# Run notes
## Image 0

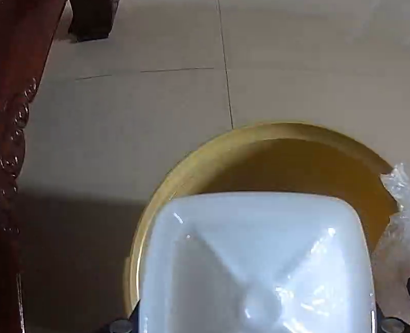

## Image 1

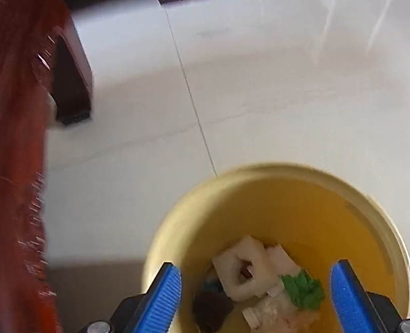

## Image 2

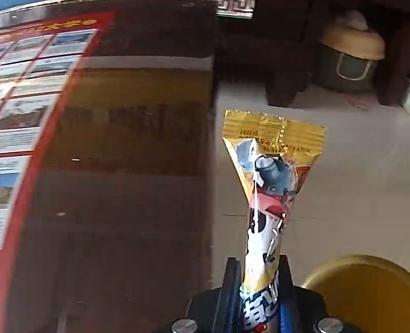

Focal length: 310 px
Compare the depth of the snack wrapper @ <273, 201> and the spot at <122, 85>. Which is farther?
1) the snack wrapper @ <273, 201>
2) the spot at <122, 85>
2) the spot at <122, 85>
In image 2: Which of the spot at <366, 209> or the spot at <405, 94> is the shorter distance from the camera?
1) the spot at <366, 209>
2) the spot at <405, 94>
1) the spot at <366, 209>
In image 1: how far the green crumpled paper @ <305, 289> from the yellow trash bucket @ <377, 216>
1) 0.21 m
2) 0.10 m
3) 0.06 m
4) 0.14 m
1) 0.21 m
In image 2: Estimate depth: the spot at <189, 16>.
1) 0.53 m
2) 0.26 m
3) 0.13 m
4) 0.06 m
1) 0.53 m
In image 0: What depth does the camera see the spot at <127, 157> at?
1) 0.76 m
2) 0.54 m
2) 0.54 m
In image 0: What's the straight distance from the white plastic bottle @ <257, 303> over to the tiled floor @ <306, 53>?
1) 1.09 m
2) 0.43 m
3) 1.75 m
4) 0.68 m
4) 0.68 m
